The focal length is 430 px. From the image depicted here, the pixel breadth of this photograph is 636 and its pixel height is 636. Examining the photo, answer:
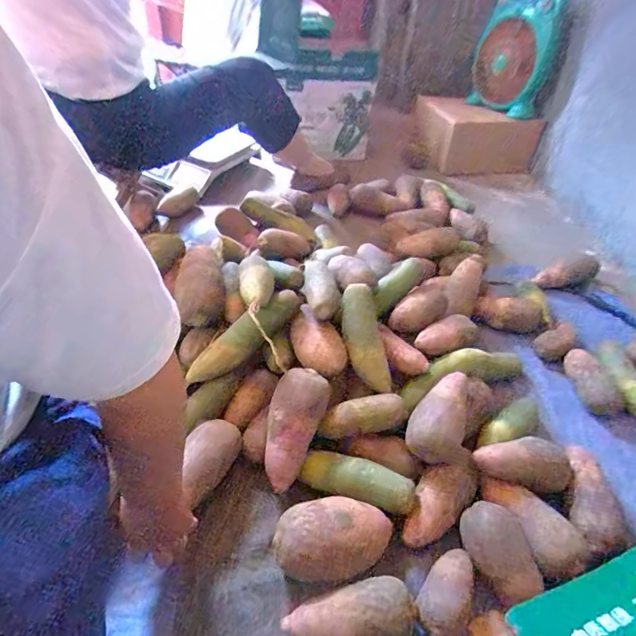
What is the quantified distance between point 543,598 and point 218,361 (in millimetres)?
518

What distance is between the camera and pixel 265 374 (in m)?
0.736

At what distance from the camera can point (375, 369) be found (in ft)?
2.225

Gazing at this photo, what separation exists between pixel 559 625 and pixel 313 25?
142.3cm

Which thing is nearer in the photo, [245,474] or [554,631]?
[554,631]

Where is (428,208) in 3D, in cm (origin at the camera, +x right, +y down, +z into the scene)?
(31.4, -31.1, 121.9)

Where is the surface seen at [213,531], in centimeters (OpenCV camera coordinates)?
(-14.5, 29.8, 60.0)

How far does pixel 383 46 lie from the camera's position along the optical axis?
1125 millimetres

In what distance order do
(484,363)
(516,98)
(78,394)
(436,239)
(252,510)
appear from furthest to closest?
(516,98), (436,239), (484,363), (252,510), (78,394)

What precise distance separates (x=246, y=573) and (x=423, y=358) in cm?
41.3

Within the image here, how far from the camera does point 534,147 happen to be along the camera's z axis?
1501mm

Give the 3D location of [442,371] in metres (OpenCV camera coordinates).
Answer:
(0.207, 0.089, 0.712)

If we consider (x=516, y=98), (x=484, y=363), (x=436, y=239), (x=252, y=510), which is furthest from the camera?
(x=516, y=98)

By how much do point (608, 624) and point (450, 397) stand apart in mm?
299

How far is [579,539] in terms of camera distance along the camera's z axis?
55.0 centimetres

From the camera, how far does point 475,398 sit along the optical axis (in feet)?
2.297

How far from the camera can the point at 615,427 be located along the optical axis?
0.723 metres

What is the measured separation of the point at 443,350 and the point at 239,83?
709 millimetres

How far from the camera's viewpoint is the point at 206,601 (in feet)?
1.788

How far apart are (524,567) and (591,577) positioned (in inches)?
2.83

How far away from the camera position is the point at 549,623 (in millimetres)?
458

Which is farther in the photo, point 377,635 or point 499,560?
point 499,560

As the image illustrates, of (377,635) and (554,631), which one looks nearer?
(554,631)
